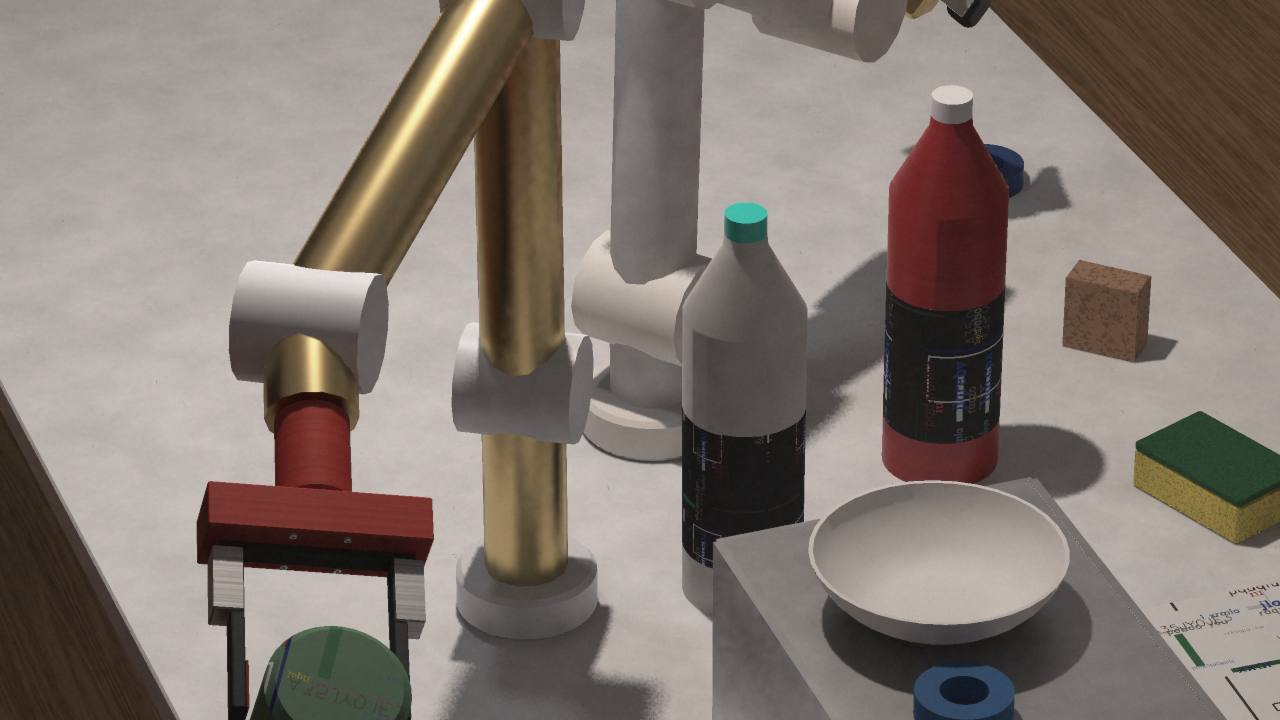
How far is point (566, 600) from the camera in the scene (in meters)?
3.411

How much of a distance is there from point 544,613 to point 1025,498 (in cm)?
36.3

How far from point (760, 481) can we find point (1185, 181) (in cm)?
198.9

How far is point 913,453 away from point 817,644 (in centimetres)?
46.6

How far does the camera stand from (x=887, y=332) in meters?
3.560

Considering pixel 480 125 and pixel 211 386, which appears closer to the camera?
pixel 480 125

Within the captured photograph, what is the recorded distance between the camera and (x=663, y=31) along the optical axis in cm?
347.0

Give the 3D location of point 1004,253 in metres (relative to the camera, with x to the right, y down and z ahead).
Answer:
(0.268, -0.078, 3.519)

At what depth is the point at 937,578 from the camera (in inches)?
125.91

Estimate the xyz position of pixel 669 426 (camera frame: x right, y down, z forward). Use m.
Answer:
(0.022, 0.050, 3.608)

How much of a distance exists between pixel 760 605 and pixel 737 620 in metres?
0.048

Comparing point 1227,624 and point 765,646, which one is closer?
point 765,646

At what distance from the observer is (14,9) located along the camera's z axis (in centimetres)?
427.1

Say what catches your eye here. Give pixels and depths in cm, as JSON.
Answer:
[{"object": "sponge", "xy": [1211, 475], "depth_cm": 353.4}]

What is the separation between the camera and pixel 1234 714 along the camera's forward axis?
3.342m

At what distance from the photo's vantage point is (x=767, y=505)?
3.397m

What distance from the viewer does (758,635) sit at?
10.442 ft

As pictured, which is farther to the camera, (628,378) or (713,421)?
(628,378)
